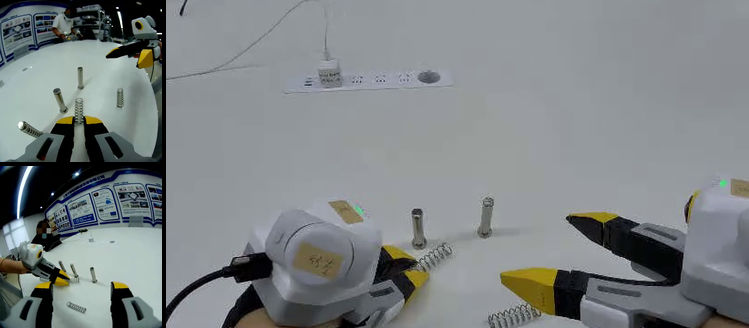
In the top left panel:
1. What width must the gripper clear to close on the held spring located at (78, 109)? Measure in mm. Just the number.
17
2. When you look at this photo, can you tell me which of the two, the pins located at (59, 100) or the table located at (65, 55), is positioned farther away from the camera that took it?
table
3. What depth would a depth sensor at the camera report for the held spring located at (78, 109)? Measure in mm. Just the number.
141
